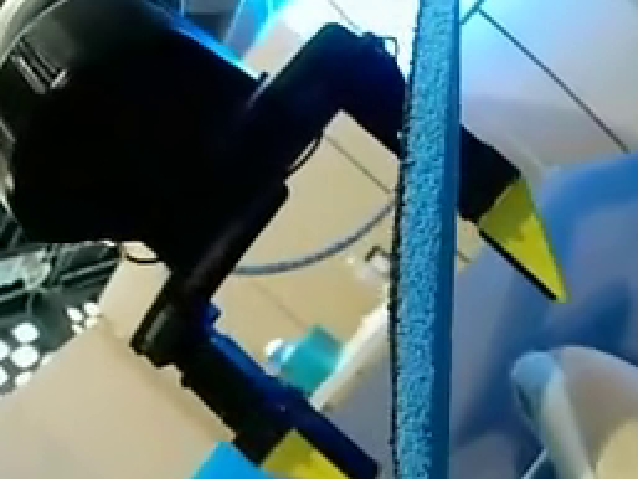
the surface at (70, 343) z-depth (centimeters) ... 269.1
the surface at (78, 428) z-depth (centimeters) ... 230.1
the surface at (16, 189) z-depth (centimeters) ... 11.3
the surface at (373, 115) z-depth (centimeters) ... 16.6
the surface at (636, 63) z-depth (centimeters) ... 176.1
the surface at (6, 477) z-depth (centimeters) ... 186.2
